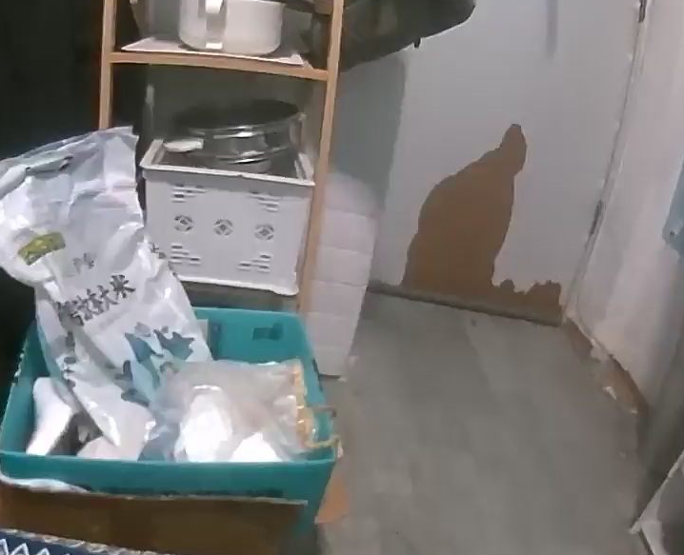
Q: Which of the spot at pixel (117,442) and the spot at pixel (256,113) is at the greater distance from the camera?
A: spot at pixel (256,113)
Q: In terms of depth, which comes first from the camera: the spot at pixel (536,193) or the spot at pixel (150,388)?
A: spot at pixel (150,388)
Q: Tell which is farther away: the spot at pixel (653,261) or the spot at pixel (418,464).
A: spot at pixel (653,261)
